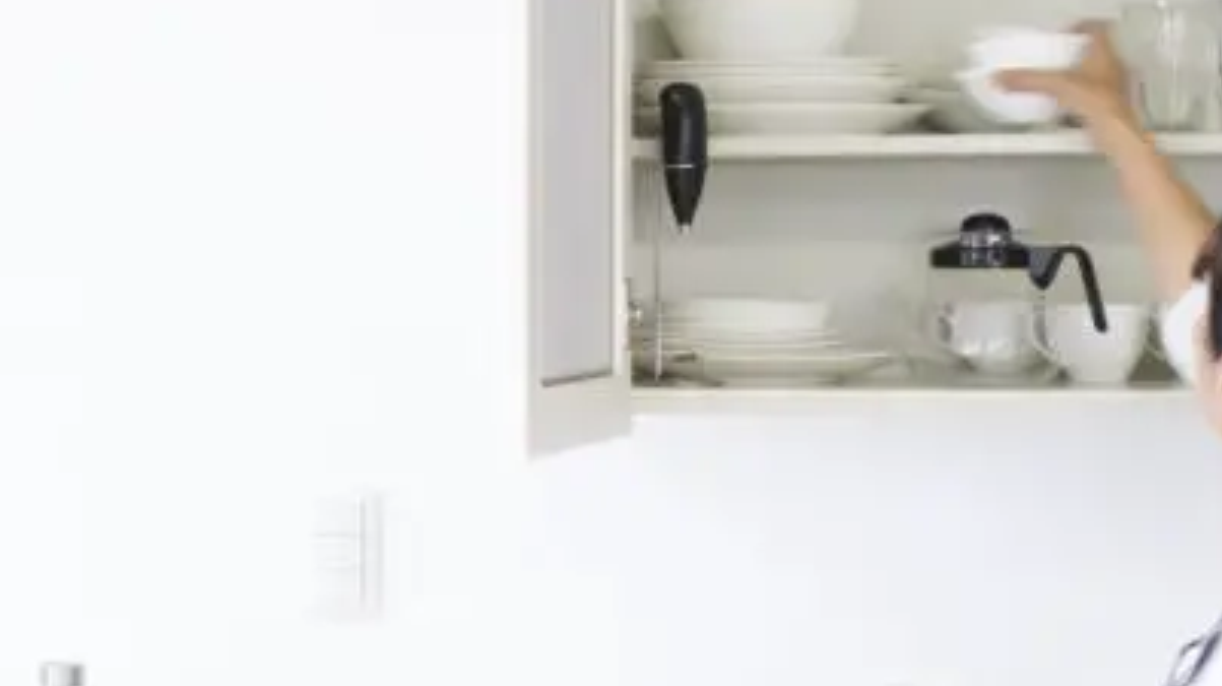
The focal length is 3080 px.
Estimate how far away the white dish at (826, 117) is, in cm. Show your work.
Edge pixels: (710, 121), (914, 118)
Physical size ≈ 18.9 cm
Apparent size = √((914 - 710)² + (121 - 118)²) = 204 px
Depth = focal length · physical size / apparent size = 3080 · 18.9 / 204 = 285.4 cm
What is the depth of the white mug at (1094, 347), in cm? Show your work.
Edge pixels: (1040, 337), (1150, 337)
Physical size ≈ 10.1 cm
Apparent size = 1150 - 1040 = 110 px
Depth = focal length · physical size / apparent size = 3080 · 10.1 / 110 = 282.8 cm
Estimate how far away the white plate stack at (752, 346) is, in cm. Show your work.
Edge pixels: (647, 354), (891, 354)
Physical size ≈ 22.4 cm
Apparent size = 891 - 647 = 244 px
Depth = focal length · physical size / apparent size = 3080 · 22.4 / 244 = 282.8 cm
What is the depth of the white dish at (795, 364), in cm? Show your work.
Edge pixels: (679, 371), (891, 359)
Physical size ≈ 19.5 cm
Apparent size = √((891 - 679)² + (371 - 359)²) = 212 px
Depth = focal length · physical size / apparent size = 3080 · 19.5 / 212 = 283.3 cm
